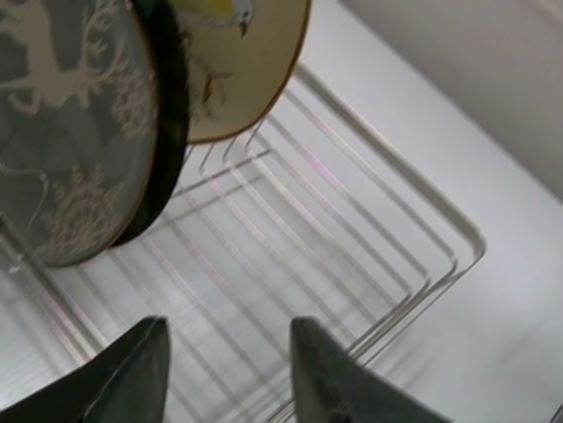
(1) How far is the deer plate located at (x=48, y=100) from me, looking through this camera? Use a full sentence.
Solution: In camera coordinates, the deer plate located at (x=48, y=100) has a depth of 15.6 inches.
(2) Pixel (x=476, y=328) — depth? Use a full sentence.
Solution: The distance between the camera and pixel (x=476, y=328) comes out to 22.7 inches.
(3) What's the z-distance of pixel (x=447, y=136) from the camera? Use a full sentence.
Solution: From the look of it, pixel (x=447, y=136) is 30.4 inches from the camera.
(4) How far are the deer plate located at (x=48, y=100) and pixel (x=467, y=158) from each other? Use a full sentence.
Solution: The estimated distance from pixel (x=467, y=158) to the deer plate located at (x=48, y=100) is 20.8 inches.
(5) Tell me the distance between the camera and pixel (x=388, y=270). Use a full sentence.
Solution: From where the picture was taken, pixel (x=388, y=270) is about 22.6 inches away.
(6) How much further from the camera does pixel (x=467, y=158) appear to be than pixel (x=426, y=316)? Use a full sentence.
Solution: The depth gap between pixel (x=426, y=316) and the farther pixel (x=467, y=158) is 7.8 inches.
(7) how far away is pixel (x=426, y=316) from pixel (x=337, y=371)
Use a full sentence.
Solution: Measured in 3D, the distance from pixel (x=337, y=371) to pixel (x=426, y=316) is 19.0 inches.
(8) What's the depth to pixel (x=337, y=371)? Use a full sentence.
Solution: The range from the camera to pixel (x=337, y=371) is 4.0 inches.
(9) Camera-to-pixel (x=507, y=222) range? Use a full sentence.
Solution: From the look of it, pixel (x=507, y=222) is 27.7 inches from the camera.
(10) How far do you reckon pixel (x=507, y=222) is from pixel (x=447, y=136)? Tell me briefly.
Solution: Straight-line distance, pixel (x=507, y=222) to pixel (x=447, y=136): 5.4 inches.
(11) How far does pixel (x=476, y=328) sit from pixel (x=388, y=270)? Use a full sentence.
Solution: From pixel (x=388, y=270) to pixel (x=476, y=328) it is 4.0 inches.
